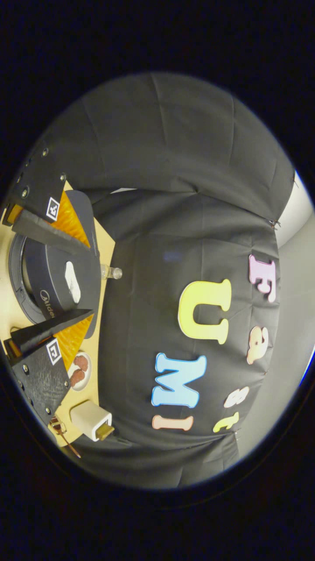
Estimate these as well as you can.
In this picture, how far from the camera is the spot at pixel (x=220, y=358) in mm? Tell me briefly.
Looks like 632 mm.
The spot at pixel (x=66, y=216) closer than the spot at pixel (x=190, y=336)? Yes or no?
yes
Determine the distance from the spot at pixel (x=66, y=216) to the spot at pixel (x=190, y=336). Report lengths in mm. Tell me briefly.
roughly 732 mm
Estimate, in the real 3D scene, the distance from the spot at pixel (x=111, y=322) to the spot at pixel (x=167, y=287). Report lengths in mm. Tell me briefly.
Just about 398 mm.
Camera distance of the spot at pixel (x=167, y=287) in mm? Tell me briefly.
Somewhere near 712 mm.
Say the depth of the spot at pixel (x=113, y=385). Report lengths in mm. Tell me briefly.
Approximately 650 mm.
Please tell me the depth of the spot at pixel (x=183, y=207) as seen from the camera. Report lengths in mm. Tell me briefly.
759 mm.
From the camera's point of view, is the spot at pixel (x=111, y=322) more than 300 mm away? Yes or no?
yes
